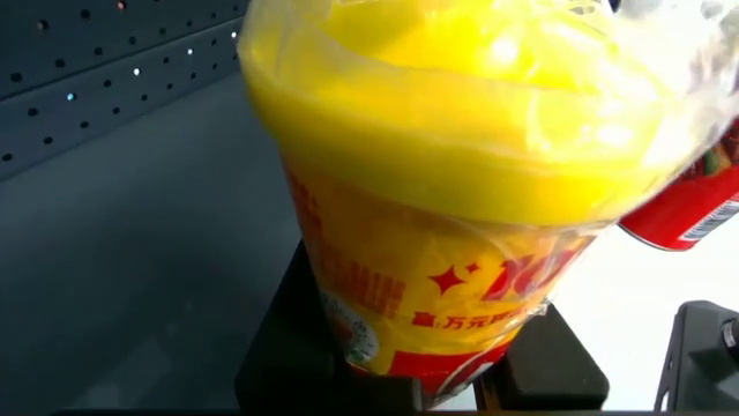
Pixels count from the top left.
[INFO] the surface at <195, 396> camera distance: 20 cm
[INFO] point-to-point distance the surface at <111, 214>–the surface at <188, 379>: 12 cm
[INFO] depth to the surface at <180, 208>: 26 cm
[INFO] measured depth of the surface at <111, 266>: 23 cm
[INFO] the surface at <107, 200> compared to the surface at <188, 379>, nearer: The surface at <188, 379>
